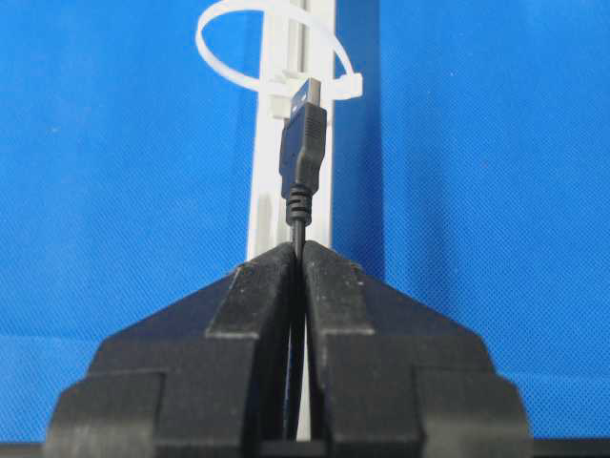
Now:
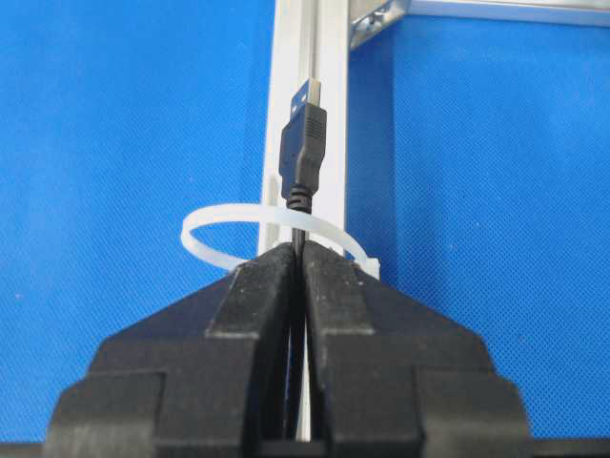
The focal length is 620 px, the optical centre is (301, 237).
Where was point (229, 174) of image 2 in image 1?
[235, 33]
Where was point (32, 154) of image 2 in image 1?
[64, 18]
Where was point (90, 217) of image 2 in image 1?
[115, 67]
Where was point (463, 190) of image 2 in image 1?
[440, 47]
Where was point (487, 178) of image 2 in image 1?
[461, 37]
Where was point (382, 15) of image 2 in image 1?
out of view
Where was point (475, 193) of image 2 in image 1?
[450, 49]
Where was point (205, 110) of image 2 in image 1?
out of view
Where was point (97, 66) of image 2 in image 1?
out of view
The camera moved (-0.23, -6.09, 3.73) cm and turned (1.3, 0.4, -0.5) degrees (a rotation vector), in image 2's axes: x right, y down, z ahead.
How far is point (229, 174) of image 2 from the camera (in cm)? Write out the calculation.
Same point in image 1: (235, 33)
Lens distortion: small
With the camera's turn undone = (235, 33) rotated by (-1.3, -0.4, 0.5) degrees = (233, 48)
Parallax in y = 48 − 174 = -126 px
Pixels from centre = 48 − 237 = -189 px
Depth = (focal length × move down − pixels from centre × move ahead) / parallax = (620 × (-6.09) − (-189) × 3.73) / (-126) = (-3775.8 − (-704.97)) / (-126) = -3070.83 / (-126) = 24.4 cm
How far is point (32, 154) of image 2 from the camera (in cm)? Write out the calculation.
Same point in image 1: (64, 18)
Lens distortion: small
With the camera's turn undone = (64, 18) rotated by (-1.3, -0.4, 0.5) degrees = (63, 31)
Parallax in y = 31 − 154 = -123 px
Pixels from centre = 31 − 237 = -206 px
Depth = (focal length × move down − pixels from centre × move ahead) / parallax = (620 × (-6.09) − (-206) × 3.73) / (-123) = (-3775.8 − (-768.38)) / (-123) = -3007.42 / (-123) = 24.5 cm
